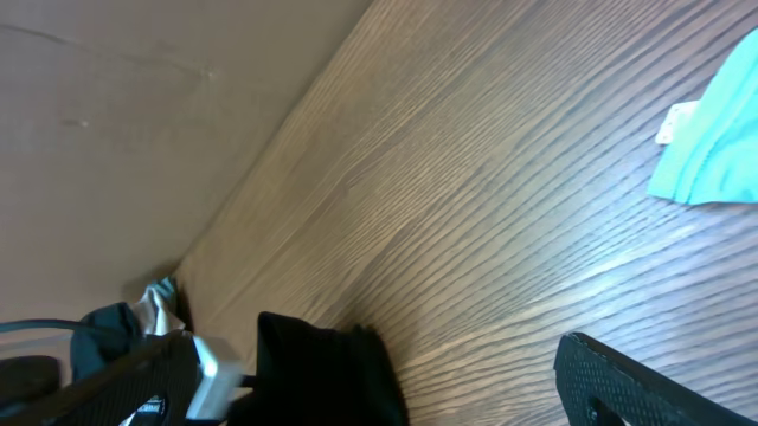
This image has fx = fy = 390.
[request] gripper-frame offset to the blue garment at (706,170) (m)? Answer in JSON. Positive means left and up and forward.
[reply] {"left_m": -0.183, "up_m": 0.004, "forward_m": 0.131}
